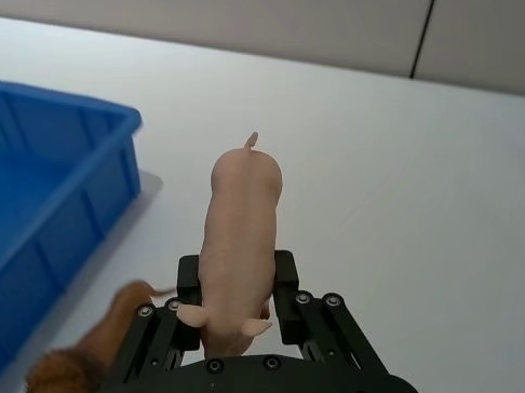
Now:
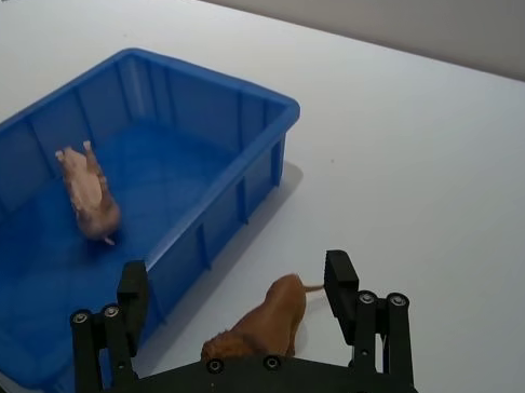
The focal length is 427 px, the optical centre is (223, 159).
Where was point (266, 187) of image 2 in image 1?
[123, 200]
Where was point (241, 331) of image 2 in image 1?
[75, 349]
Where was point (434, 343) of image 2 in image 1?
hidden
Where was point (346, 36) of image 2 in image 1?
[203, 47]
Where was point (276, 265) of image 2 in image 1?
[135, 275]
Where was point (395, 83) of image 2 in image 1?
[249, 85]
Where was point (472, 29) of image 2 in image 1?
[309, 29]
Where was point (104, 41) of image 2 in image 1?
out of view
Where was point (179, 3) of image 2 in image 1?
[36, 30]
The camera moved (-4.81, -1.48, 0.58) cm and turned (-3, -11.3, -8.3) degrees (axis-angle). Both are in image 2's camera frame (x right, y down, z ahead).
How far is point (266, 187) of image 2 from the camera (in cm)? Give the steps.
Match in image 1: (123, 200)
Lens distortion: small
With the camera's turn undone = (123, 200) rotated by (3, 11.3, 8.3) degrees = (206, 168)
Disparity in x = 206 - 266 = -60 px
Pixels from centre = 206 - 223 = -17 px
Depth = (focal length · move right - pixels from centre · move ahead) / disparity = (427 · (-4.81) - (-17) · 0.58) / (-60) = (-2053.87 - (-9.86)) / (-60) = -2044.01 / (-60) = 34.1 cm
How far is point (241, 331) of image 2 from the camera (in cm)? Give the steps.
Match in image 1: (75, 349)
Lens distortion: small
With the camera's turn undone = (75, 349) rotated by (3, 11.3, 8.3) degrees = (144, 298)
Disparity in x = 144 - 241 = -97 px
Pixels from centre = 144 - 223 = -79 px
Depth = (focal length · move right - pixels from centre · move ahead) / disparity = (427 · (-4.81) - (-79) · 0.58) / (-97) = (-2053.87 - (-45.82)) / (-97) = -2008.05 / (-97) = 20.7 cm
